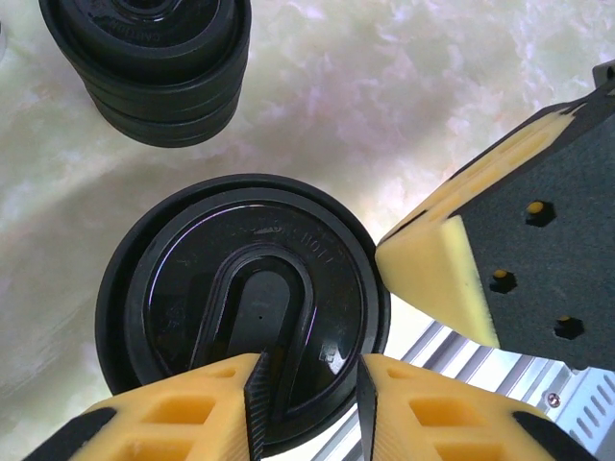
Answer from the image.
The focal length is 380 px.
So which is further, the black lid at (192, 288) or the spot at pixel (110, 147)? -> spot at pixel (110, 147)
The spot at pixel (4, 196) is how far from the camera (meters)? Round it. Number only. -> 0.20
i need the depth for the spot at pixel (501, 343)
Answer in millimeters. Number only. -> 91
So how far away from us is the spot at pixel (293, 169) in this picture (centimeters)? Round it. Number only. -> 25
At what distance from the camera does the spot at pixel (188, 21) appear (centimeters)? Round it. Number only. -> 16
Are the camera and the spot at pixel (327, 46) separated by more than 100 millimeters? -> yes
